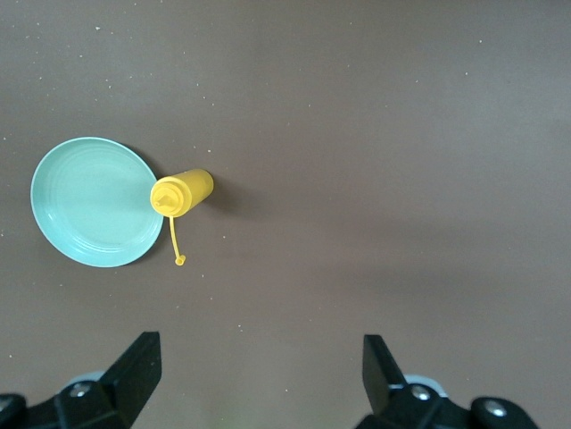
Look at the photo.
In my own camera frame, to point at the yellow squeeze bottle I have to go up.
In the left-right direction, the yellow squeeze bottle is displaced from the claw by 11.4 cm left.
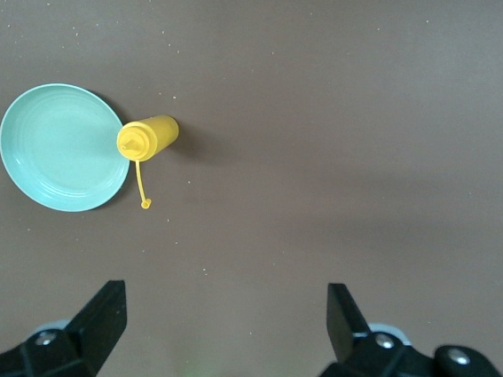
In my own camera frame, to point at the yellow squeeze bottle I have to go up.
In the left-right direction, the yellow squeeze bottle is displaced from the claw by 11.4 cm left.
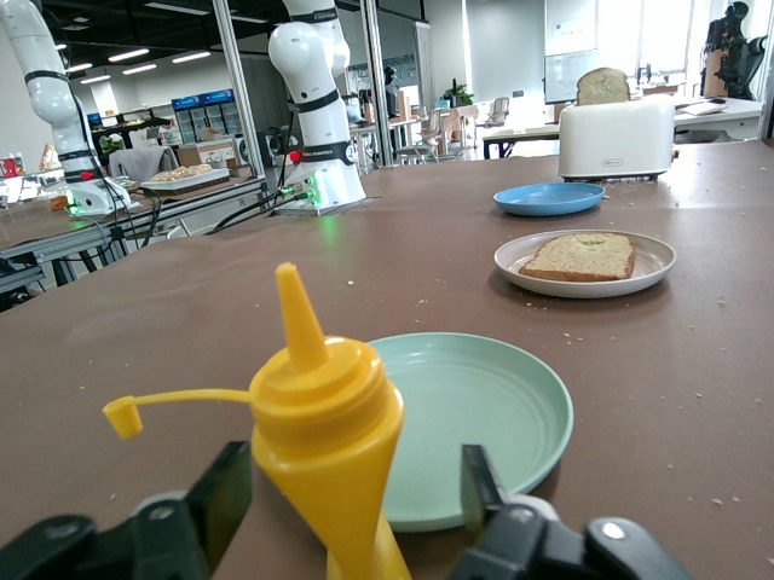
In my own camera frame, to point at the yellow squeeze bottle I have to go up.
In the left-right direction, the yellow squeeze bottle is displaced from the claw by 0.5 cm left.
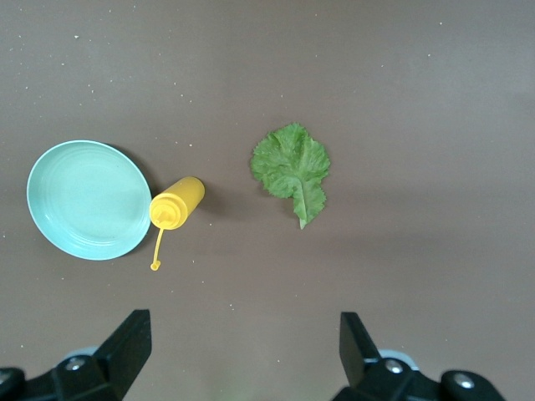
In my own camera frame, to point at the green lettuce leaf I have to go up.
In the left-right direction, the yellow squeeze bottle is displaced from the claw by 10.4 cm left.
